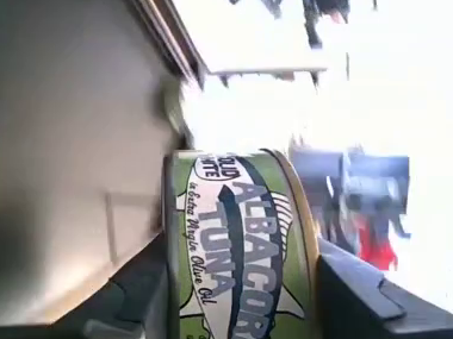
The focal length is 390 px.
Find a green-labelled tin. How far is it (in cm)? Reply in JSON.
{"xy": [233, 263], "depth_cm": 8.0}
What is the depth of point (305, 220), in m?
0.088
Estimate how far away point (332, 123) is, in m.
3.346
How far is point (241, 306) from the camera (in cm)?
7.7
